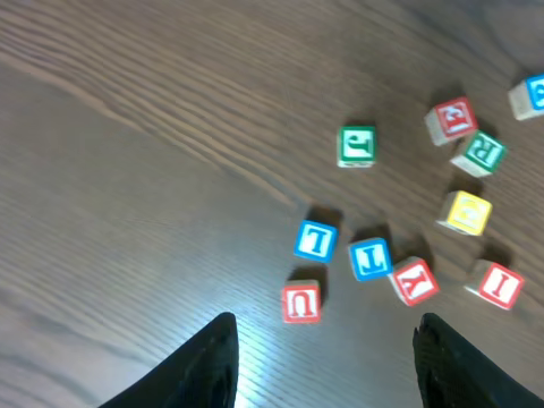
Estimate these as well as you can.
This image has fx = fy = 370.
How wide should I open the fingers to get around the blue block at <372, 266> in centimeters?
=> approx. 3.2 cm
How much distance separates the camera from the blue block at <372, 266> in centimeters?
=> approx. 30.8 cm
